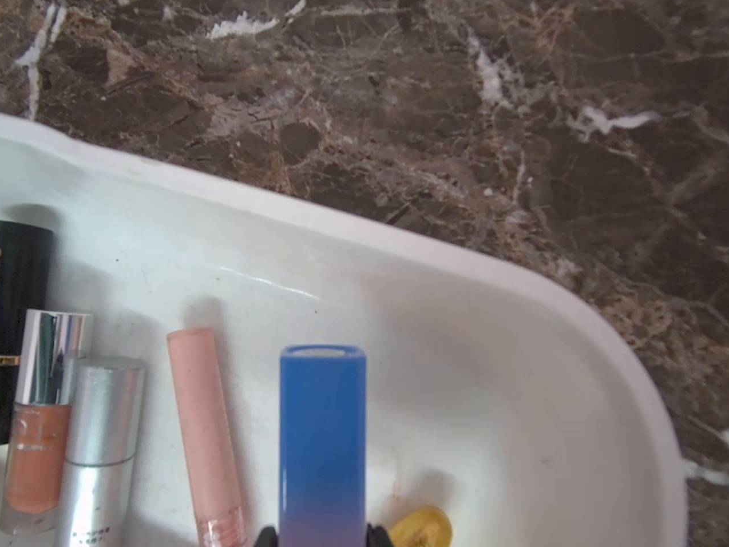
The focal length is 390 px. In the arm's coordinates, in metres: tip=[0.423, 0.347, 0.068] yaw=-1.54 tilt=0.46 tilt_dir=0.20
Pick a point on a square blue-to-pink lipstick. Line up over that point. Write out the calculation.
Square blue-to-pink lipstick: at (323, 427)
Going straight down, the gripper lands at: (322, 516)
Gap right in the image: about 0.001 m
Gap up in the image: about 0.024 m
Image right, in the arm's axes = (cos(yaw), sin(yaw)) = (cos(-1.54), sin(-1.54)) = (0.031, -1.000)
Image up, in the arm's axes = (-sin(yaw), cos(yaw)) = (1.000, 0.031)
Move = gap right * image right + gap up * image up = 0.001 * (0.031, -1.000) + 0.024 * (1.000, 0.031) = (0.024, 0.000) m
New position = tip + move = (0.423, 0.347) + (0.024, 0.000) = (0.447, 0.347) m
Length of the move = sqrt(0.024^2 + 0.000^2) = 0.024 m
Lined up to begin with (within 0.02 m)? 0.024 >= 0.02, so no
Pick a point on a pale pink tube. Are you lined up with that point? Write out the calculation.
Pale pink tube: at (202, 427)
Going straight down, the gripper lands at: (322, 516)
Gap right in the image: about -0.048 m
Gap up in the image: about 0.004 m
Image right, in the arm's axes = (cos(yaw), sin(yaw)) = (cos(-1.54), sin(-1.54)) = (0.031, -1.000)
Image up, in the arm's axes = (-sin(yaw), cos(yaw)) = (1.000, 0.031)
Move = gap right * image right + gap up * image up = -0.048 * (0.031, -1.000) + 0.004 * (1.000, 0.031) = (0.003, 0.048) m
New position = tip + move = (0.423, 0.347) + (0.003, 0.048) = (0.426, 0.395) m
Length of the move = sqrt(0.003^2 + 0.048^2) = 0.048 m
Lined up (within 0.02 m)? 0.048 >= 0.02, so no
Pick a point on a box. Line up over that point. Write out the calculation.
Box: at (547, 333)
Going straight down, the gripper lands at: (322, 516)
Gap right in the image: about 0.051 m
Gap up in the image: about 0.042 m
Image right, in the arm's axes = (cos(yaw), sin(yaw)) = (cos(-1.54), sin(-1.54)) = (0.031, -1.000)
Image up, in the arm's axes = (-sin(yaw), cos(yaw)) = (1.000, 0.031)
Move = gap right * image right + gap up * image up = 0.051 * (0.031, -1.000) + 0.042 * (1.000, 0.031) = (0.044, -0.050) m
New position = tip + move = (0.423, 0.347) + (0.044, -0.050) = (0.467, 0.297) m
Length of the move = sqrt(0.044^2 + (-0.050)^2) = 0.067 m
Lined up to begin with (within 0.02 m)? 0.067 >= 0.02, so no
